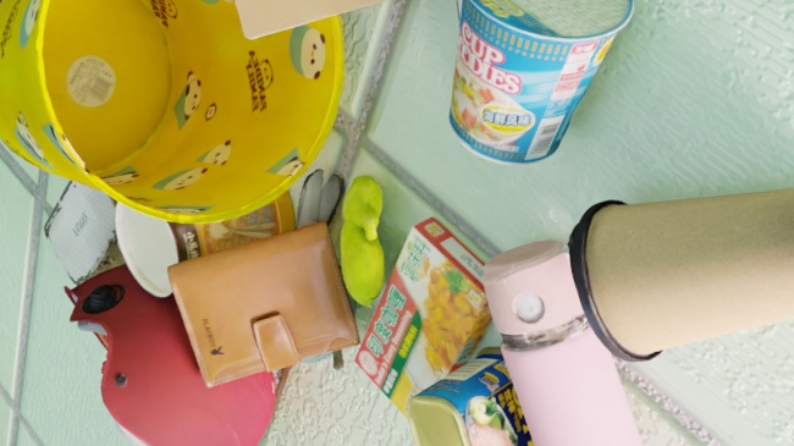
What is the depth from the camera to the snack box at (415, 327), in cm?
83.3
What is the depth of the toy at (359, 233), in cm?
84.6
